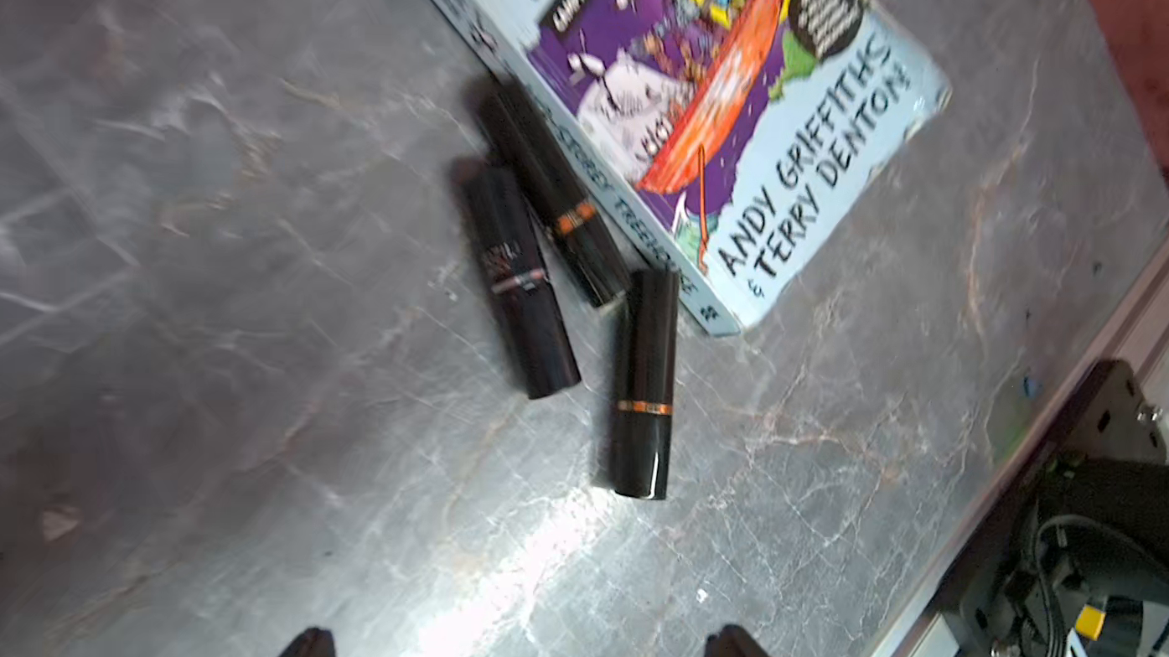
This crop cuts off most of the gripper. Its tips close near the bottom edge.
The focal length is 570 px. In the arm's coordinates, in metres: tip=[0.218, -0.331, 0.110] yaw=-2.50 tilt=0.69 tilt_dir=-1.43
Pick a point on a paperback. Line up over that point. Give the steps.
Paperback: pixel (721, 53)
Where the gripper would land: (410, 536)
Error right in the picture ≈ 0.109 m
Error up in the picture ≈ 0.163 m
Picture right, in the arm's axes = (cos(yaw), sin(yaw)) = (cos(-2.50), sin(-2.50)) = (-0.801, -0.598)
Picture up, in the arm's axes = (-sin(yaw), cos(yaw)) = (0.598, -0.801)
Move = error right × picture right + error up × picture up = 0.109 × (-0.801, -0.598) + 0.163 × (0.598, -0.801) = (0.010, -0.196) m
Target = tip + move = (0.218, -0.331) + (0.010, -0.196) = (0.228, -0.527) m
Distance to move = √(0.010² + (-0.196)²) = 0.196 m
Lined up before the move (within 0.02 m)? 0.196 ≥ 0.02, so no
